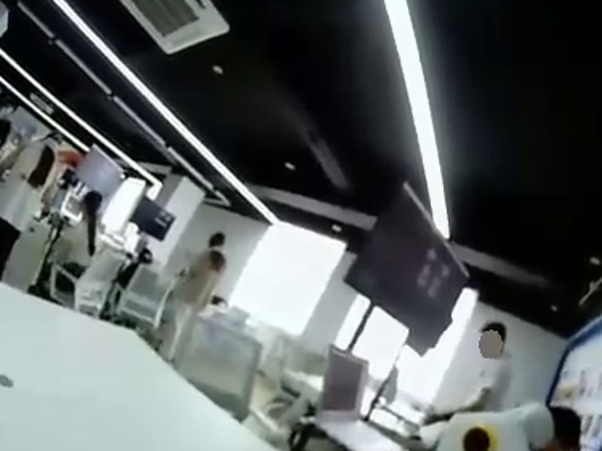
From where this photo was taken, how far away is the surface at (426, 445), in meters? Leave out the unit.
1.612

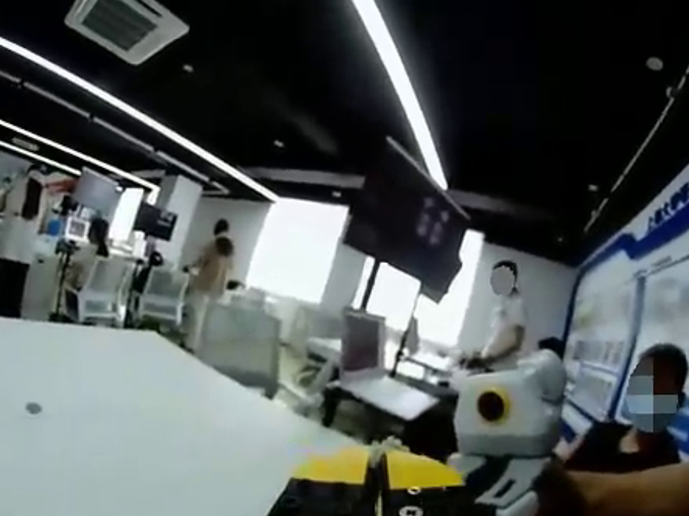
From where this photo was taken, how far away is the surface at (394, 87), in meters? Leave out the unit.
1.984

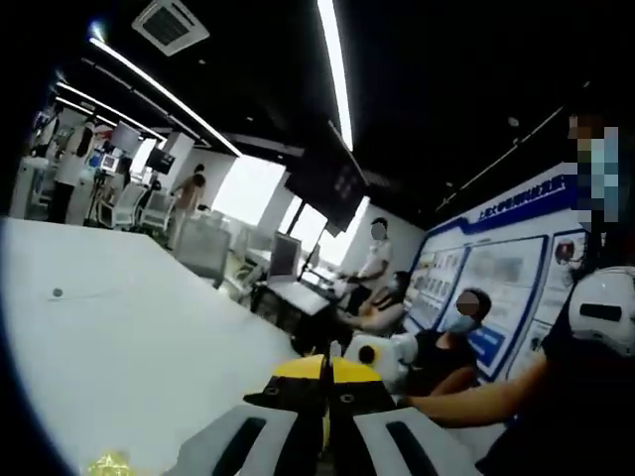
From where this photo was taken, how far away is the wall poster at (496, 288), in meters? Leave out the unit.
1.309

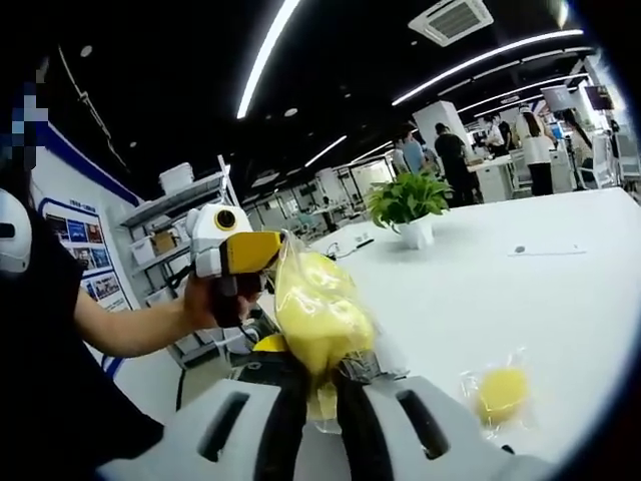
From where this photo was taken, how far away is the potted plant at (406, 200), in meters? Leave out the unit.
0.756

